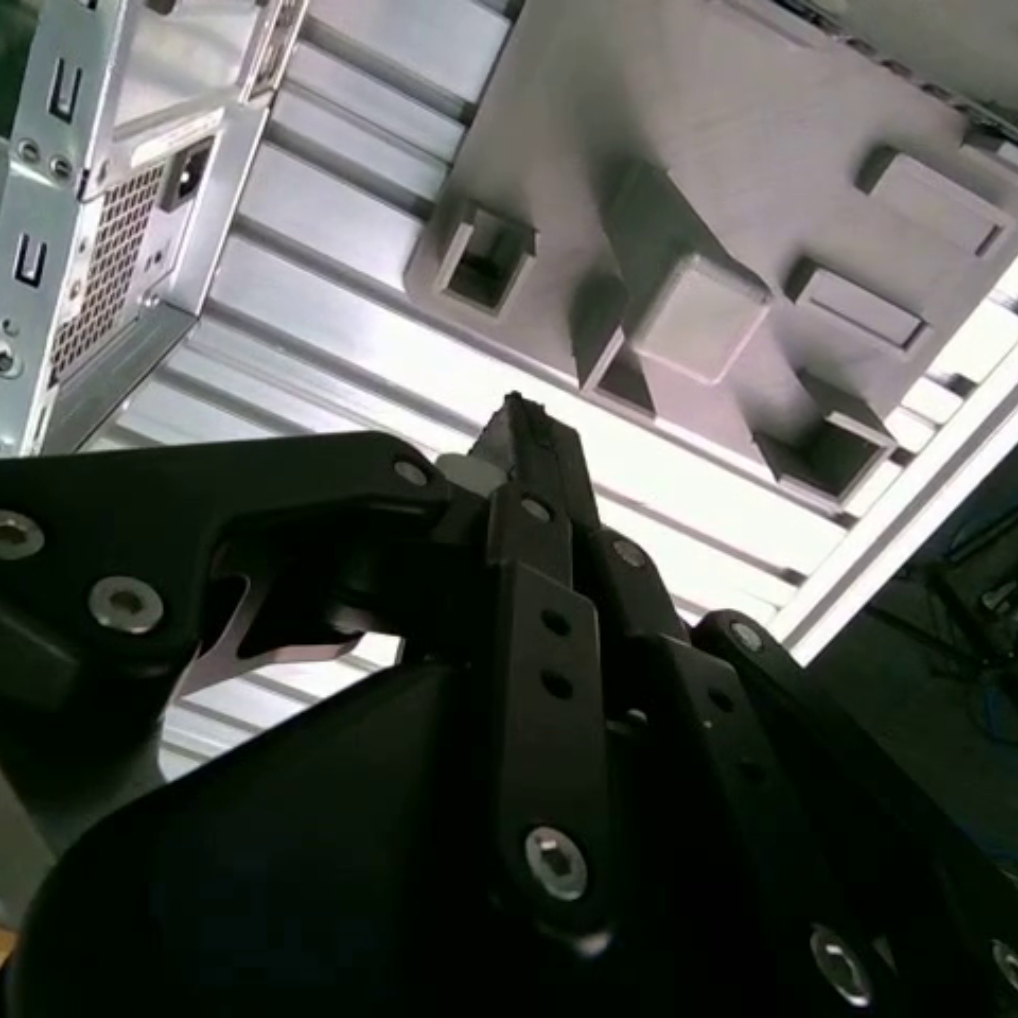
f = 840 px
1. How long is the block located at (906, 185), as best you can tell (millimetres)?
60
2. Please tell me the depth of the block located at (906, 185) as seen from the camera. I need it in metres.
0.31
